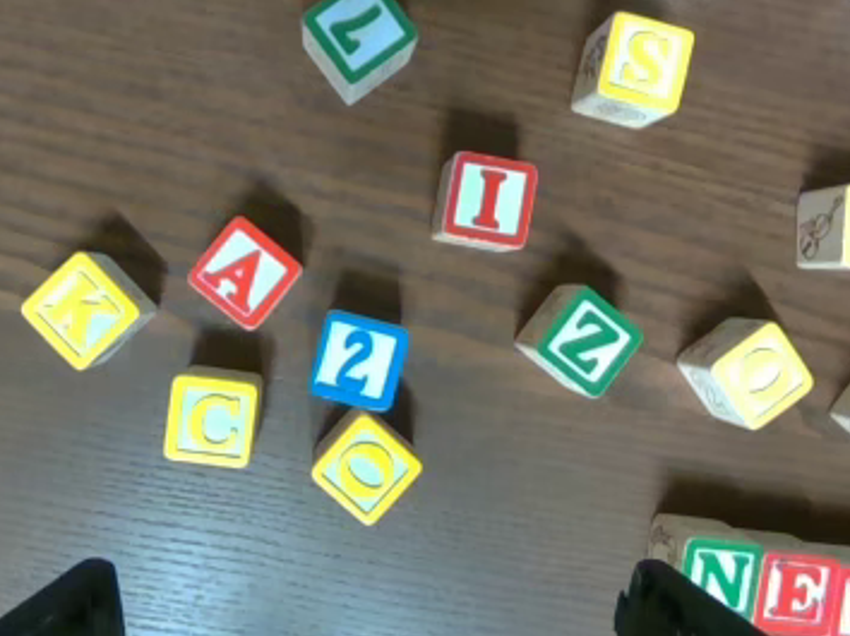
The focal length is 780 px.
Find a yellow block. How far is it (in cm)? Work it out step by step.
Position in the image: (368, 469)
Edge pixels: (329, 434), (397, 495)
Size in pixels = sqrt((397 - 329)**2 + (495 - 434)**2) = 91 px
Physical size ~ 3.2 cm
Depth = focal length * physical size / size in pixels = 780 * 3.2 / 91 = 27.4 cm
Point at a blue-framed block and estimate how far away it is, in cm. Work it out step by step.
Position in the image: (346, 392)
Edge pixels: (348, 403), (369, 319)
Size in pixels = sqrt((369 - 348)**2 + (403 - 319)**2) = 87 px
Physical size ~ 3.0 cm
Depth = focal length * physical size / size in pixels = 780 * 3.0 / 87 = 26.9 cm
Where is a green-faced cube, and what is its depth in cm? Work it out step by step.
Position in the image: (582, 339)
Edge pixels: (539, 307), (620, 371)
Size in pixels = sqrt((620 - 539)**2 + (371 - 307)**2) = 103 px
Physical size ~ 3.7 cm
Depth = focal length * physical size / size in pixels = 780 * 3.7 / 103 = 28.0 cm
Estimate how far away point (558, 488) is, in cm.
31.1
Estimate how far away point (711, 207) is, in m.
0.31
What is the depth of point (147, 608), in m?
0.30
